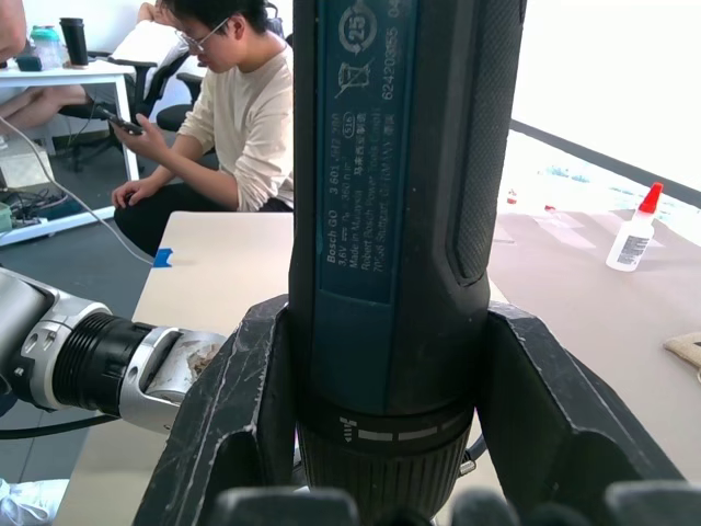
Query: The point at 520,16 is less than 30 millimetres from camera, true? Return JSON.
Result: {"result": false}
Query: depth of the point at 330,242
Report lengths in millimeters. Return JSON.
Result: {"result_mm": 68}
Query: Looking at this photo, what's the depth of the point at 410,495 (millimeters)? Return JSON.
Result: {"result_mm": 84}
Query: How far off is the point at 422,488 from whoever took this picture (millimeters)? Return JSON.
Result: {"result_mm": 84}
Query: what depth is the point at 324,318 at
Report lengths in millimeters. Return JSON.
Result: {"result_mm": 73}
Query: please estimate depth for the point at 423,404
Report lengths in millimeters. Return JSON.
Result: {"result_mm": 76}
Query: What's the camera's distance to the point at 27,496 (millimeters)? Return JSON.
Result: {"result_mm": 857}
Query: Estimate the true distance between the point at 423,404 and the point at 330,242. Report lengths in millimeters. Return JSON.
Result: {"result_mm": 33}
